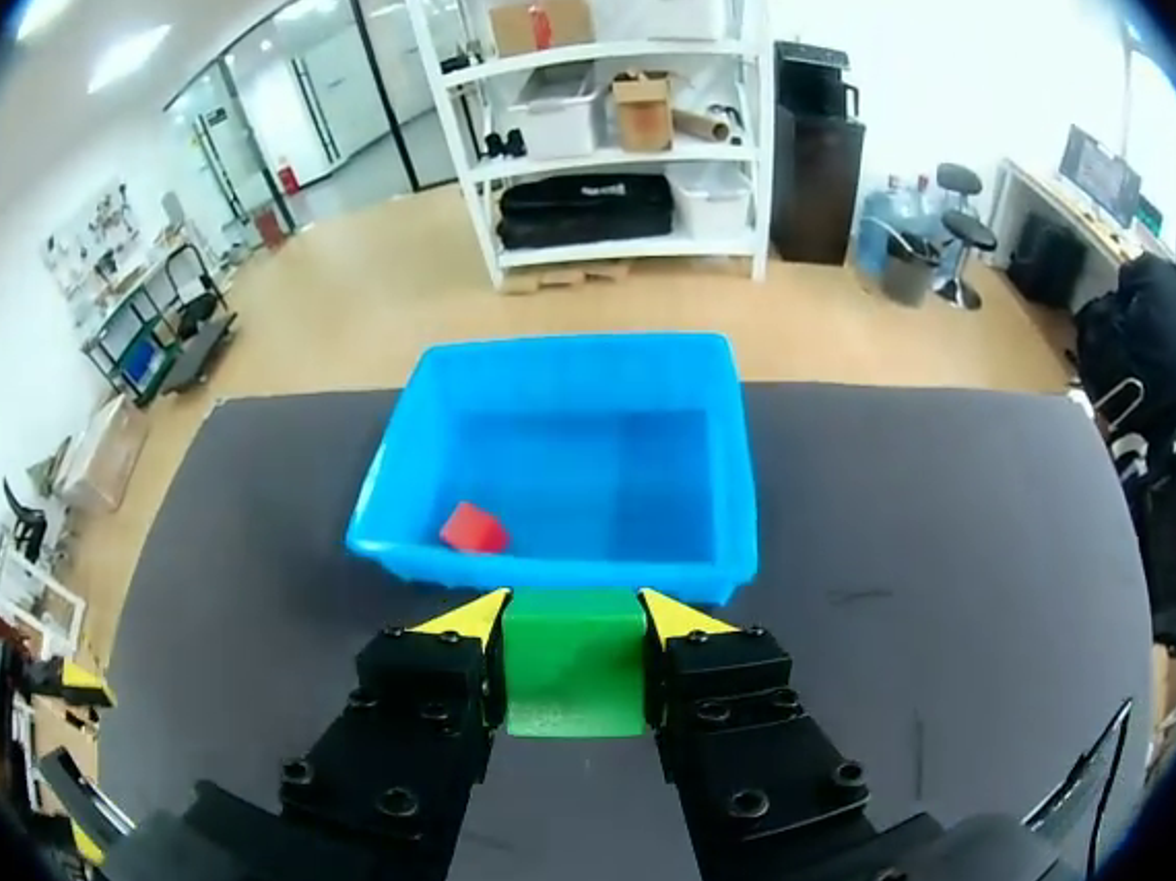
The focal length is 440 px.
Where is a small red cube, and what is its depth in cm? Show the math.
Pixel: (471, 529)
Endpoints: (448, 519), (506, 547)
Span in pixels = √((506 - 448)² + (547 - 519)²) = 64 px
Physical span ≈ 4.1 cm
Depth = focal length × physical span / span in pixels = 440 × 4.1 / 64 = 28.2 cm
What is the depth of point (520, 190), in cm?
163.0
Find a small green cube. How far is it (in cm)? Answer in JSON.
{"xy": [570, 673], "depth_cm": 9.1}
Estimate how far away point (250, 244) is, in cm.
295.7
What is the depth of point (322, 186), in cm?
280.3
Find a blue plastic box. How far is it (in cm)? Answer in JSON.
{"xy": [549, 566], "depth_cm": 20.2}
